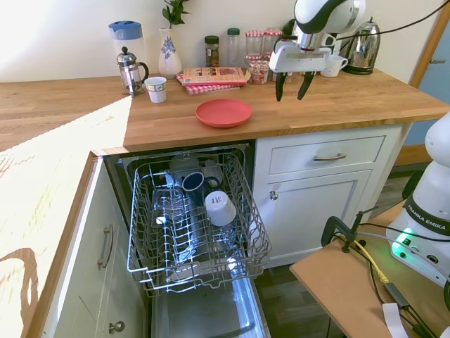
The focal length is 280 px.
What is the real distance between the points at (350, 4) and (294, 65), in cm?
21.0
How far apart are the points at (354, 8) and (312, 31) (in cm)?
10.8
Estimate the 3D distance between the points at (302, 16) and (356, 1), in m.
0.130
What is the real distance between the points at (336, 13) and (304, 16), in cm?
6.9
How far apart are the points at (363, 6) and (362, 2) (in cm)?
1.0
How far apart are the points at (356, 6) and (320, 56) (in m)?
0.197
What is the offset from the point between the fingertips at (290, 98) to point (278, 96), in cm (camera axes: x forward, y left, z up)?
-2.6, 4.3, 0.0
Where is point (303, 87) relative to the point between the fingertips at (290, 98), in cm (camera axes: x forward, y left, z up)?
-0.8, -4.1, 3.2
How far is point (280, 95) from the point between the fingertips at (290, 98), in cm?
5.3
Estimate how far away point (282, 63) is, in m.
0.789
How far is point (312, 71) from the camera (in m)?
0.860
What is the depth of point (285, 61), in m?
0.788
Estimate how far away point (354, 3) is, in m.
0.635
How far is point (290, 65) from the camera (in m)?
0.803
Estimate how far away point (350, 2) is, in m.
0.629
